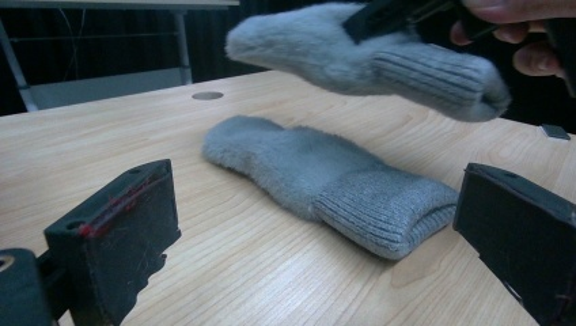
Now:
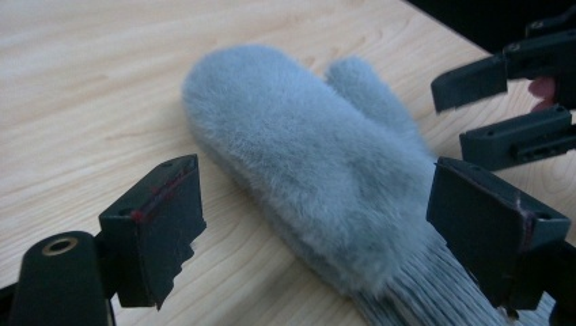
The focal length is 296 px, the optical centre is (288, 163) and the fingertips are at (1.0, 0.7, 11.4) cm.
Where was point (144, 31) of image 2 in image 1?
[174, 118]
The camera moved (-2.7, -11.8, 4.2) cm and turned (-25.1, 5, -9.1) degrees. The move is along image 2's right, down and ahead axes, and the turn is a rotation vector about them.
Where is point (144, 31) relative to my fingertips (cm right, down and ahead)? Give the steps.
Match in image 1: (174, 118)
Lens distortion: small
Without the rotation = (174, 118) rotated by (25.1, -5, 9.1) degrees = (138, -67)
Shift in y = -67 − 31 = -98 px
Pixels from centre = -67 − 163 = -230 px
Depth = (focal length × move down − pixels from centre × move ahead) ÷ shift = (296 × (-11.8) − (-230) × 4.2) ÷ (-98) = (-3492.8 − (-966)) ÷ (-98) = -2526.8 ÷ (-98) = 25.8 cm
Right of the camera = (x − centre x) × depth ÷ focal length = (144 − 288) × 25.8 ÷ 296 = -12.6 cm
Down from the camera = (y − centre y) × depth ÷ focal length = (31 − 163) × 25.8 ÷ 296 = -11.5 cm
Offset = (right, down, depth) − fingertips = (-12.6, -11.5, 25.8) − (1.0, 0.7, 11.4) = (-13.6, -12.2, 14.4) cm
Between the fingers? no
